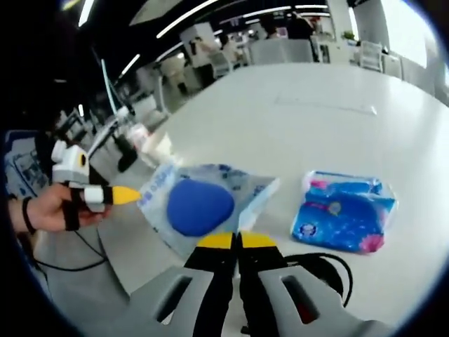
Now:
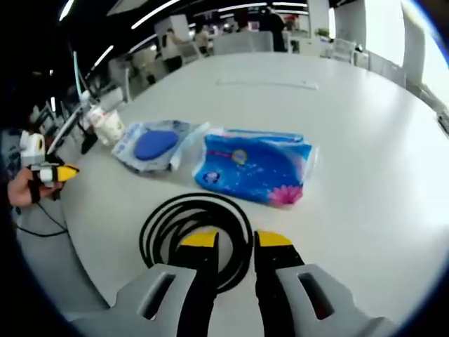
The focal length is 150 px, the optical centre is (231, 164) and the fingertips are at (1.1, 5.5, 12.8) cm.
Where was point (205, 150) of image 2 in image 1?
[303, 202]
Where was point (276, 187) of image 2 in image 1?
[363, 237]
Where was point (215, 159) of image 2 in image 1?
[310, 210]
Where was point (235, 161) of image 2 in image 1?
[330, 213]
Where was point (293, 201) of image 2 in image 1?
[376, 249]
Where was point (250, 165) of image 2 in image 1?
[342, 216]
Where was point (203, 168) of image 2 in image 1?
[298, 220]
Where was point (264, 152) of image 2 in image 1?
[355, 204]
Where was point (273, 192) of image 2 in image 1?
[361, 242]
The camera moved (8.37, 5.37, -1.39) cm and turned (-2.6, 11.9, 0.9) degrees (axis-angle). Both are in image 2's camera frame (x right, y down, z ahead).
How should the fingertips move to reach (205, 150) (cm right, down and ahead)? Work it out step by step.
Same point in image 1: (303, 202)
Lens distortion: too large to triangulate
Depth by eye ~ 18.9 cm
Right of the camera = (x - centre x) * depth / focal length = (205 - 231) * 18.9 / 150 = -3.3 cm
Down from the camera = (y - centre y) * depth / focal length = (150 - 164) * 18.9 / 150 = -1.8 cm
Offset = (right, down, depth) - fingertips = (-3.3, -1.8, 18.9) - (1.1, 5.5, 12.8) = (-4.4, -7.3, 6.1) cm
Would closing now pinch that exact spot? no
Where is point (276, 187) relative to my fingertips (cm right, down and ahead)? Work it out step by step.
Same point in image 1: (363, 237)
Lens distortion: too large to triangulate
Depth by eye ~ 15.6 cm
Right of the camera ~ 4.9 cm
Down from the camera ~ 2.4 cm
Offset = (right, down, depth) - fingertips = (4.9, 2.4, 15.6) - (1.1, 5.5, 12.8) = (3.8, -3.1, 2.8) cm
Would closing now pinch that exact spot? no
